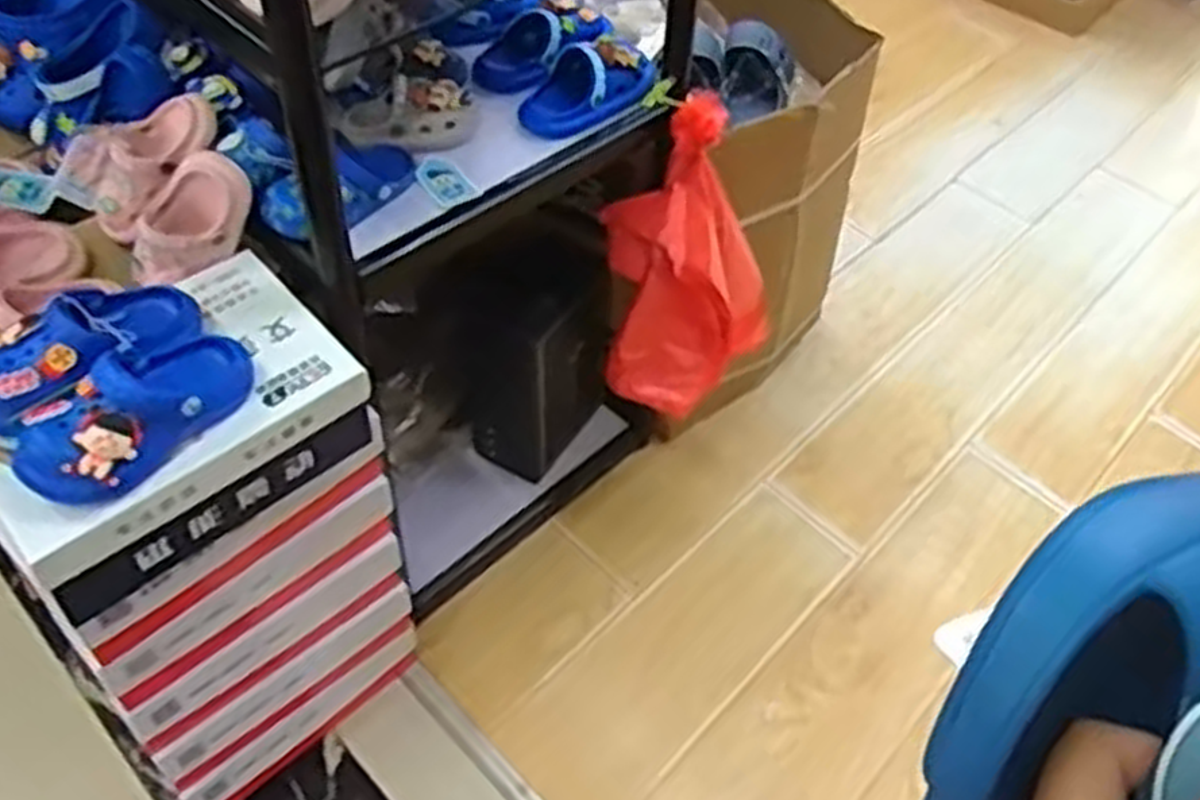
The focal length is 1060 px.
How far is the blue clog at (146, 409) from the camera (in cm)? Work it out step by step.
Endpoints: (32, 491), (233, 338)
True size ≈ 20.8 cm
Apparent size = √((233 - 32)² + (491 - 338)²) = 253 px
Distance = focal length × true size / apparent size = 1060 × 20.8 / 253 = 87.1 cm
